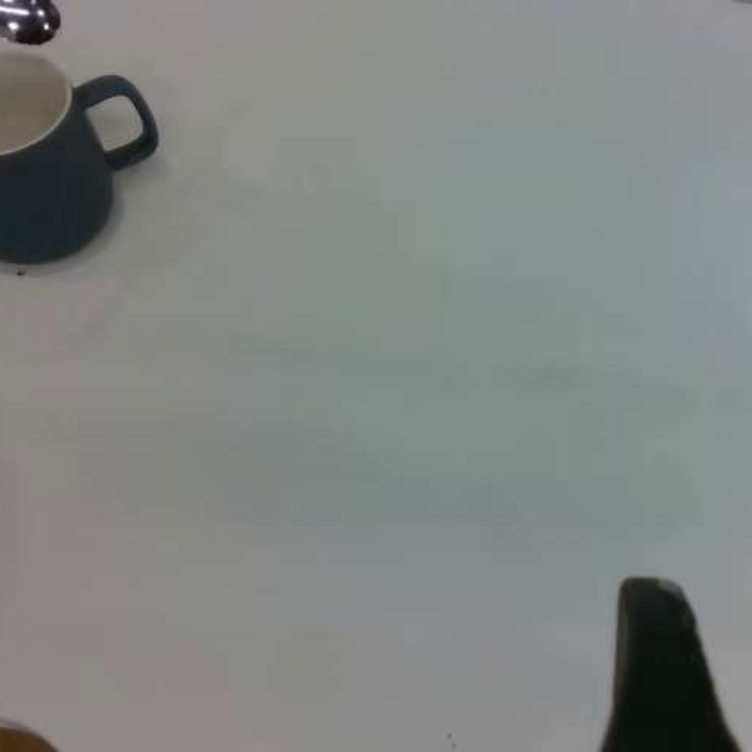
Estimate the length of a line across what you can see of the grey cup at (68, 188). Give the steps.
Real size ≈ 9.8 cm
Opposite edges: (68, 80), (68, 254)
Apparent size = 254 − 80 = 174 px
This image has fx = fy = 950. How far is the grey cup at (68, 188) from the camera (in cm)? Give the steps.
Distance from the camera = focal length × real size ÷ apparent size = 950 × 9.8 ÷ 174 = 53.5 cm
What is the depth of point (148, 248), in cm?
55.3
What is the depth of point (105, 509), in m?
0.472
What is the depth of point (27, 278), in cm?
53.6
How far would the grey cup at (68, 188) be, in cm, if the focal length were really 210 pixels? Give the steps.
Distance from the camera = focal length × real size ÷ apparent size = 210 × 9.8 ÷ 174 = 11.8 cm
